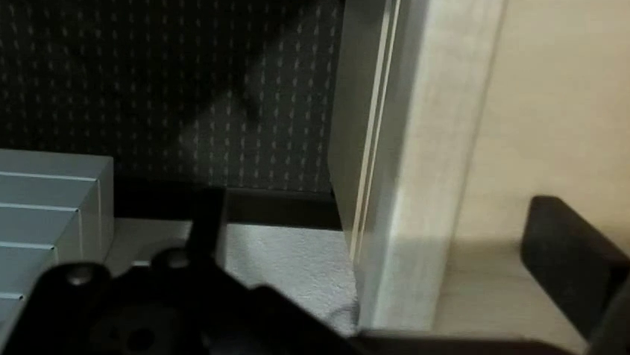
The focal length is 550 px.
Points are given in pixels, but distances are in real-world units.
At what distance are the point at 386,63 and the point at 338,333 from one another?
40.5 cm

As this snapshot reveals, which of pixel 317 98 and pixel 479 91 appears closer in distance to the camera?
pixel 479 91

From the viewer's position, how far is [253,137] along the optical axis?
0.895 m

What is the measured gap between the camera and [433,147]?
15.3 cm

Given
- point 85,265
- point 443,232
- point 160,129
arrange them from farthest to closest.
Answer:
point 160,129 > point 443,232 > point 85,265

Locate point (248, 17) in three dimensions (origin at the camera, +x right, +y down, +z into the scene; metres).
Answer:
(-0.101, -0.242, 0.812)

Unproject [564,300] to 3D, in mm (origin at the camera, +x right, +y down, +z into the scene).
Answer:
(63, 31, 145)

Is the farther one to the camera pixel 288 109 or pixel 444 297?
pixel 288 109

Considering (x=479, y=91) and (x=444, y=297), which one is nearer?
(x=479, y=91)

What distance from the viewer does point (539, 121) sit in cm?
15.3

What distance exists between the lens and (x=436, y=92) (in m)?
0.146

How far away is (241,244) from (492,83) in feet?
2.237

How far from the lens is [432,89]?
0.478 ft

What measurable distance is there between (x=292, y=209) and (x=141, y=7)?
398 millimetres

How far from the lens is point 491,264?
17.2 centimetres

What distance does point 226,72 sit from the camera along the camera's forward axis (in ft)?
2.775

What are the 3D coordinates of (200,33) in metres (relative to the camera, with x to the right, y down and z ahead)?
(-0.175, -0.221, 0.818)

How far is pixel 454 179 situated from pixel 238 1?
0.712 m

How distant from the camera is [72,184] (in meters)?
0.637

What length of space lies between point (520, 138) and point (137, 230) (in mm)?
738

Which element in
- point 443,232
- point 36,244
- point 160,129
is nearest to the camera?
point 443,232

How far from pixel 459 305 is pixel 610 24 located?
0.092 metres

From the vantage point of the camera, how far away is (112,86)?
845mm
